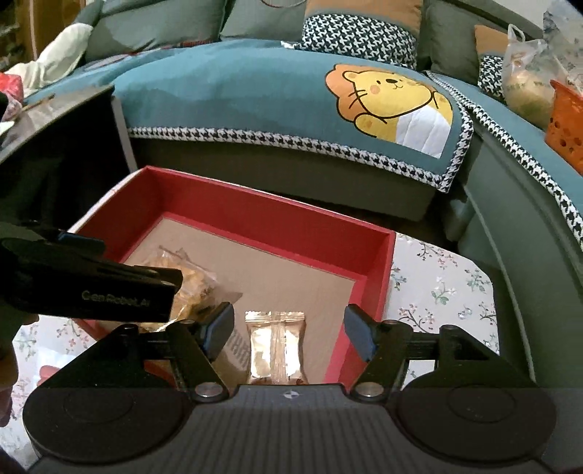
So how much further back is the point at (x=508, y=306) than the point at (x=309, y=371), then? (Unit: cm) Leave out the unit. 7
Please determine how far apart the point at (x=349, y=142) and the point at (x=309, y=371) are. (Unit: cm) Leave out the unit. 37
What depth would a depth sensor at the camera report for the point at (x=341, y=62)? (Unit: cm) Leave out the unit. 41
